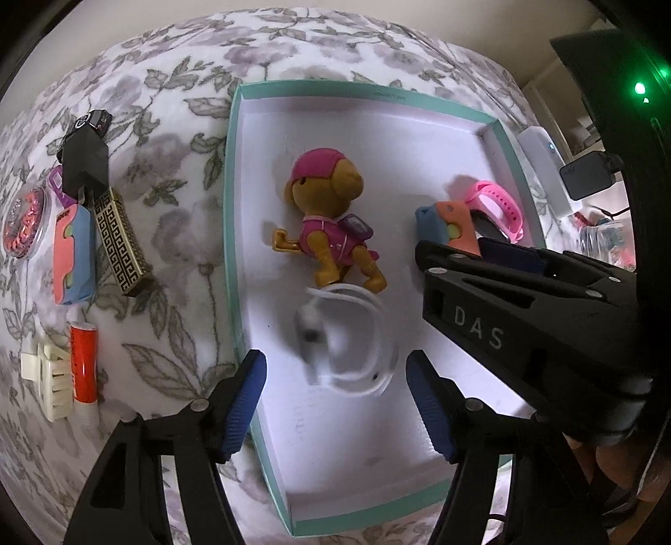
Q: Is it more than 40 cm from the camera to the spot at <211, 203>? Write 1 for yes and 0 for no.
A: 0
Q: Is it more than 10 cm from the camera to the spot at <334, 123>? Write 1 for yes and 0 for no.
A: 1
Q: Is it more than 24 cm from the camera to the spot at <444, 470>? Write 1 for yes and 0 for no.
A: 0
Q: Is it more than 40 cm from the camera to the spot at <442, 151>? Write 1 for yes and 0 for no.
A: 0
Q: Is it more than 30 cm from the camera to the spot at <321, 484>? Write 1 for yes and 0 for no.
A: 0
